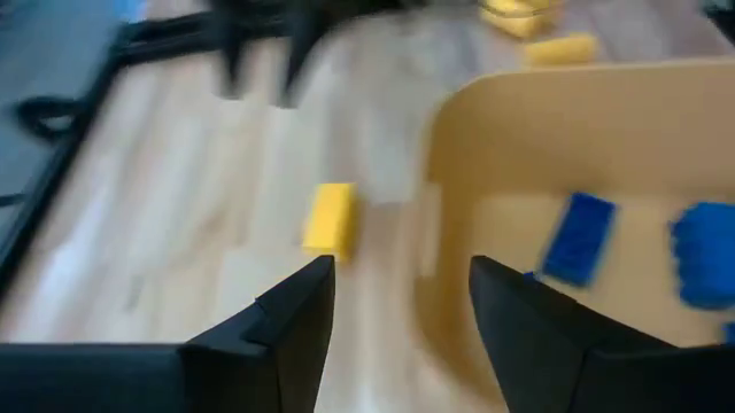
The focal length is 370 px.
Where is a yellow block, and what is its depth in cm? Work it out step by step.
Position in the image: (333, 219)
Opposite edges: (310, 215), (355, 223)
Apparent size = √((355 − 310)² + (223 − 215)²) = 46 px
Real size ≈ 3.9 cm
Distance from the camera = focal length × real size / apparent size = 370 × 3.9 / 46 = 31.4 cm
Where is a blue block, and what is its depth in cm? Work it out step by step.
Position in the image: (575, 250)
Opposite edges: (563, 281), (594, 196)
Apparent size = √((594 − 563)² + (281 − 196)²) = 90 px
Real size ≈ 6.6 cm
Distance from the camera = focal length × real size / apparent size = 370 × 6.6 / 90 = 27.1 cm
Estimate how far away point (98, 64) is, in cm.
51.7
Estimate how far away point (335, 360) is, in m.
0.270
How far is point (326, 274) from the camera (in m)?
0.090
